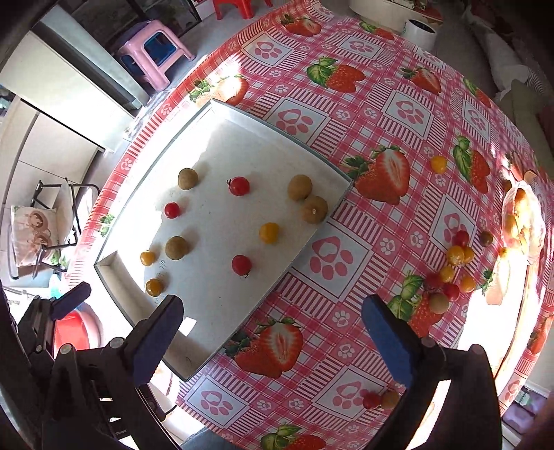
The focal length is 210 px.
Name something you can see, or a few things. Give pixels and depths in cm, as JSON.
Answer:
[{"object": "red tomato", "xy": [239, 186], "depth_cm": 22.4}, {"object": "brown fruit", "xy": [187, 179], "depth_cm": 23.5}, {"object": "yellow tomato", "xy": [154, 286], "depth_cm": 22.7}, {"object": "tablecloth", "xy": [381, 114], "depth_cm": 23.0}]

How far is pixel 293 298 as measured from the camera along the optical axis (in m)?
0.221

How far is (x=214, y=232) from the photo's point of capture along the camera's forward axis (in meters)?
0.239

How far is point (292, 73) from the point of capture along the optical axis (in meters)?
0.259

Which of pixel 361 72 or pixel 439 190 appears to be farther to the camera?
pixel 361 72

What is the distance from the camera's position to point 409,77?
0.228 m

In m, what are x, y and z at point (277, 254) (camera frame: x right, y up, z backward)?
(0.007, -0.020, -0.226)

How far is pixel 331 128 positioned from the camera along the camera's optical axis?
238 mm

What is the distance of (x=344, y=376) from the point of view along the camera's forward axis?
200mm

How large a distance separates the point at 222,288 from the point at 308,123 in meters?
0.229

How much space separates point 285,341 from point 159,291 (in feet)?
0.529

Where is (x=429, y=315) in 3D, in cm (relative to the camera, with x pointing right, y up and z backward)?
(19.0, -9.5, -19.2)

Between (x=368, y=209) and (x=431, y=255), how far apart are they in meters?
0.099

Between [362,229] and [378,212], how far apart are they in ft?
0.095

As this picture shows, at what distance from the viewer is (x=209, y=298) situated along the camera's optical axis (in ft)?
0.755

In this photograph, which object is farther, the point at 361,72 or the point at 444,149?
the point at 361,72

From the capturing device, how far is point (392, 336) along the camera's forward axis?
72 millimetres
